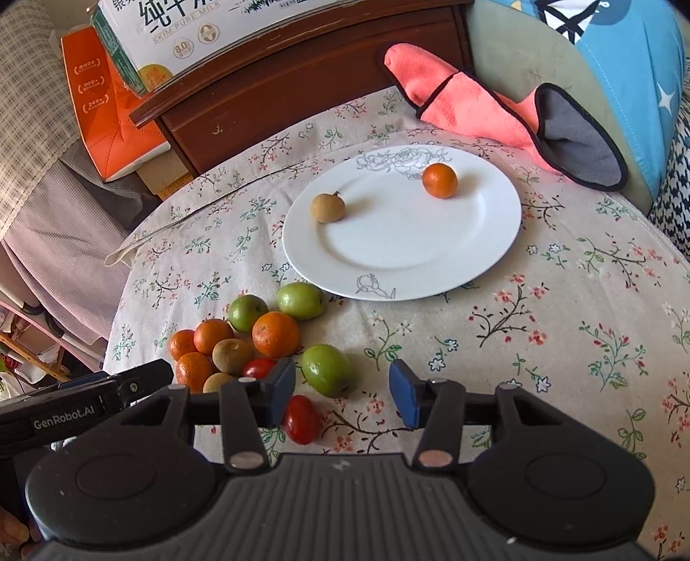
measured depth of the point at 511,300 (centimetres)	18.9
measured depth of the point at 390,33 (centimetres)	32.0
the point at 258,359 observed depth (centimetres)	20.9
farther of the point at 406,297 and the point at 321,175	point at 321,175
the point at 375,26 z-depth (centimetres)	30.8
